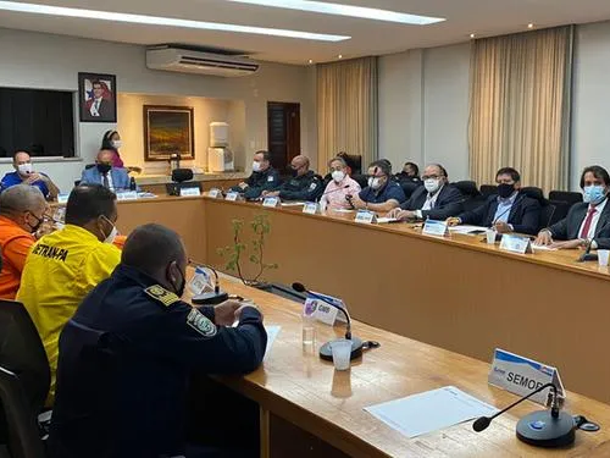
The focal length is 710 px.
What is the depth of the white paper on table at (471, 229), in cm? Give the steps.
Opposite edges: (448, 229), (488, 229)
Actual size parallel to the image plane ≈ 24.5 cm
Size in the image = 488 − 448 = 40 px
Distance = focal length × actual size / size in the image = 710 × 24.5 / 40 = 434.9 cm
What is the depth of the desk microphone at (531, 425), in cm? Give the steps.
Opposite edges: (472, 424), (579, 423)
Actual size parallel to the image plane ≈ 23.1 cm
Size in the image = √((579 − 472)² + (424 − 423)²) = 107 px
Distance = focal length × actual size / size in the image = 710 × 23.1 / 107 = 153.3 cm
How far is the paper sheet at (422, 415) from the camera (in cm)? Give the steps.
Opposite edges: (364, 408), (497, 410)
Actual size parallel to the image plane ≈ 31.4 cm
Size in the image = √((497 − 364)² + (410 − 408)²) = 133 px
Distance = focal length × actual size / size in the image = 710 × 31.4 / 133 = 167.6 cm
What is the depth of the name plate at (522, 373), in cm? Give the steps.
Opposite edges: (490, 366), (564, 391)
Actual size parallel to the image plane ≈ 19.7 cm
Size in the image = √((564 − 490)² + (391 − 366)²) = 78 px
Distance = focal length × actual size / size in the image = 710 × 19.7 / 78 = 179.3 cm
